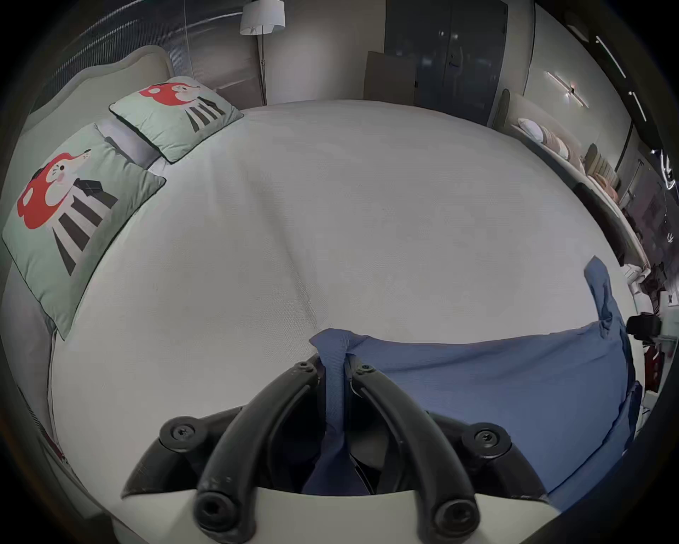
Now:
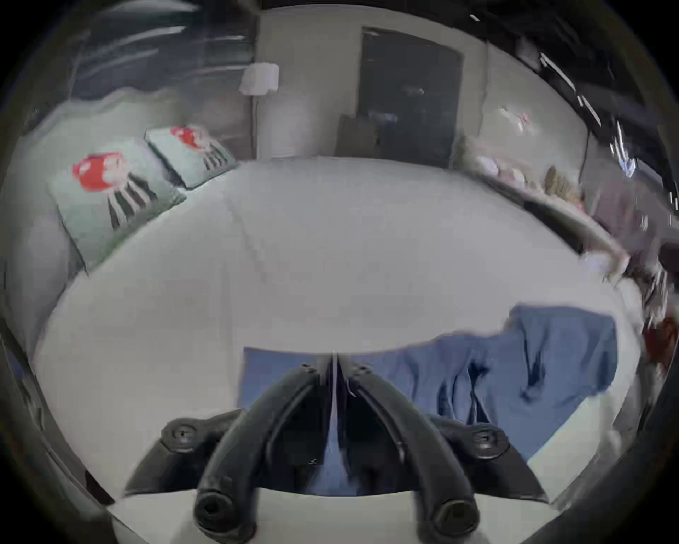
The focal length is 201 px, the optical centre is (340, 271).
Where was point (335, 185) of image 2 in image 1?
[403, 161]
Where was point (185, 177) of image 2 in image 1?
[166, 147]
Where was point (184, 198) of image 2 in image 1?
[161, 183]
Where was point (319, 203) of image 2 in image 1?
[396, 213]
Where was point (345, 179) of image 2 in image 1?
[412, 147]
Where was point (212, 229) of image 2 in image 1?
[193, 283]
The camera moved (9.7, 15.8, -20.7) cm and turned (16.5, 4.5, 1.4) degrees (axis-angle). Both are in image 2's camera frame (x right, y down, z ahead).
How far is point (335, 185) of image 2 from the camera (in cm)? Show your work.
In image 1: (403, 161)
Lens distortion: too large to triangulate
Depth by eye: about 56.8 cm
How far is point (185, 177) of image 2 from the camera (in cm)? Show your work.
In image 1: (166, 147)
Lens distortion: too large to triangulate
Depth by eye: about 63.0 cm
